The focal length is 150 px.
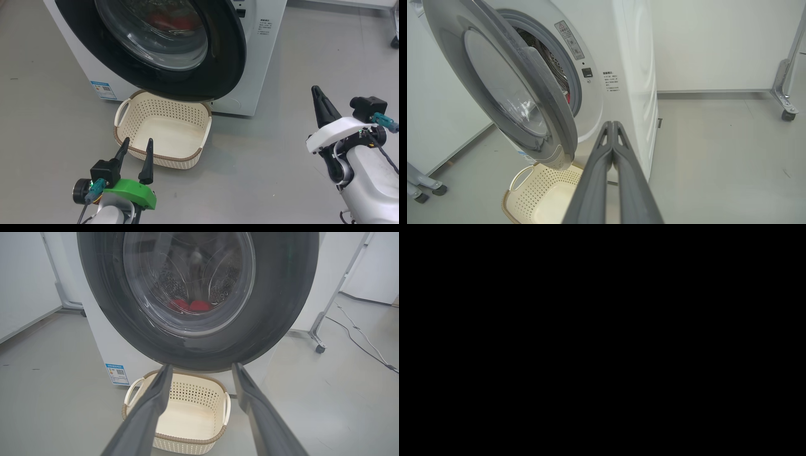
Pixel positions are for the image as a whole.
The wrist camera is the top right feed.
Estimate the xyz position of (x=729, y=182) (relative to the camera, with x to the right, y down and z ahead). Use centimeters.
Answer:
(42.6, 21.0, 50.5)

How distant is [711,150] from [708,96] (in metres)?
0.447

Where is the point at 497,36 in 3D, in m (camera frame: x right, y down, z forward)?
(-0.134, -0.106, 0.182)

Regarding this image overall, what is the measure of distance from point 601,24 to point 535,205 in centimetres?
65.8

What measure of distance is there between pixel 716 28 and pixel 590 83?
0.669m

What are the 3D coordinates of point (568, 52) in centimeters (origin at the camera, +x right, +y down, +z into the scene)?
(-8.0, -14.9, 32.2)

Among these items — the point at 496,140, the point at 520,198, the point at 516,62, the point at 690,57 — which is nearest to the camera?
the point at 516,62

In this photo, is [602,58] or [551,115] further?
[602,58]

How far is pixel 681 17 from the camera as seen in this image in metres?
0.651

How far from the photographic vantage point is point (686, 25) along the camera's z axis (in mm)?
666

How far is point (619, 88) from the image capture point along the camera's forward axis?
32.0 centimetres

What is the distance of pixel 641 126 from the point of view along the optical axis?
1.393 feet

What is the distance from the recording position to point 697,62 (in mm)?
749

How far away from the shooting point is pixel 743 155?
572mm

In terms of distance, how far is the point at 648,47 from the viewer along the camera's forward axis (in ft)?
1.644

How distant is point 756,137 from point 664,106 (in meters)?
0.464

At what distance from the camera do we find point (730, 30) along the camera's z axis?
24.65 inches

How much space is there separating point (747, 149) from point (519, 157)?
44.15 inches

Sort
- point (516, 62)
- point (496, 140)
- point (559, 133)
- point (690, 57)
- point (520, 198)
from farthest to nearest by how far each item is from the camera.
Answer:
point (496, 140)
point (690, 57)
point (520, 198)
point (559, 133)
point (516, 62)

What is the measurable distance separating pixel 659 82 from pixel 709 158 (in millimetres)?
486

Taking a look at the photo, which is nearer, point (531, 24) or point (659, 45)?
point (531, 24)

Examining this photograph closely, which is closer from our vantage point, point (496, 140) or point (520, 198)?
point (520, 198)

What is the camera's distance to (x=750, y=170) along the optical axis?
518 millimetres
